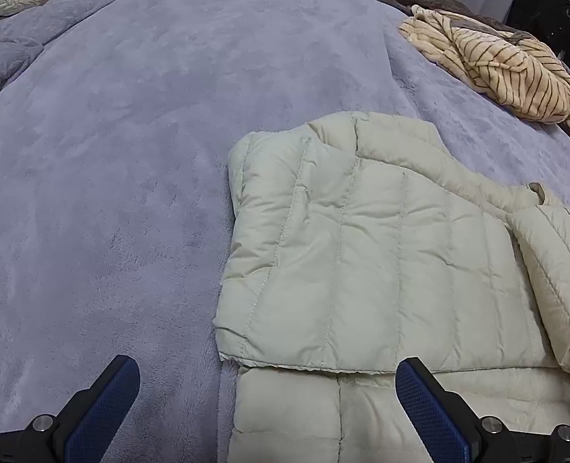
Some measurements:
Prompt: I want to know how far the bed at (89, 179) is from the cream puffer jacket at (341, 288).
Response: 21.6cm

Prompt: How far away does the cream puffer jacket at (341, 288) sit from the point where this was shot?
Response: 17.8cm

Prompt: For my depth test, please say which of the surface at (278, 306) and the surface at (78, 148) is the farther object.
Response: The surface at (78, 148)

Prompt: the depth at the surface at (471, 254)?
Response: 20.1cm

Prompt: Judging by depth only, is the bed at (89, 179) nearer to the viewer than the surface at (99, 418)? Return a boolean.
Response: False

Prompt: What's the distance between the surface at (210, 274) and the surface at (78, 148)?
Response: 18.8cm

Prompt: how far away is the surface at (210, 274) from the camera in this shot
Response: 19.1cm

Prompt: Okay, the surface at (214, 214) versus the surface at (115, 374): which one's closer to the camera?
Response: The surface at (115, 374)

